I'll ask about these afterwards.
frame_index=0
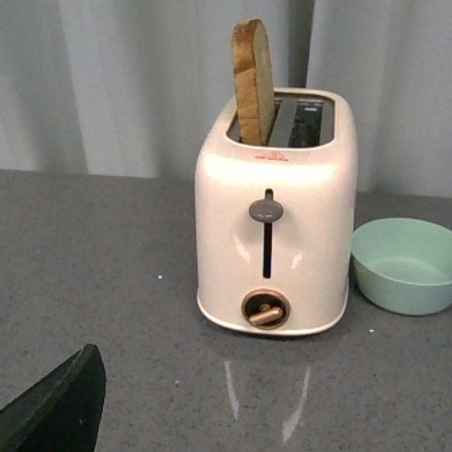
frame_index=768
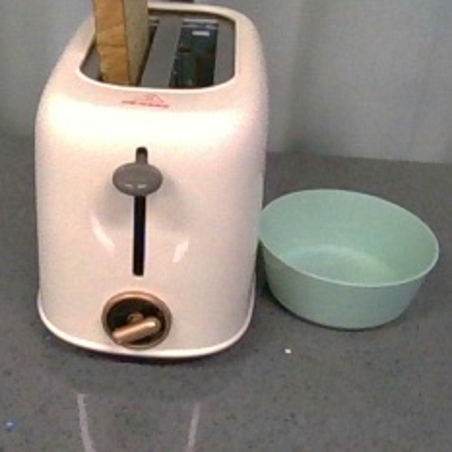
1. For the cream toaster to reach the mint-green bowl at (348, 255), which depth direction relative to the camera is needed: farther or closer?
farther
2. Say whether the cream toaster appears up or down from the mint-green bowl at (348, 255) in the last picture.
up
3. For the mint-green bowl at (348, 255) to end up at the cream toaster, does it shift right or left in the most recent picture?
left
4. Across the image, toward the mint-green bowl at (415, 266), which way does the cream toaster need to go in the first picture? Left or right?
right
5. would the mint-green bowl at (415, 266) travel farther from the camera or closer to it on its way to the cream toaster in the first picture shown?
closer
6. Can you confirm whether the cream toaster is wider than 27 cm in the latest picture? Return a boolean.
false
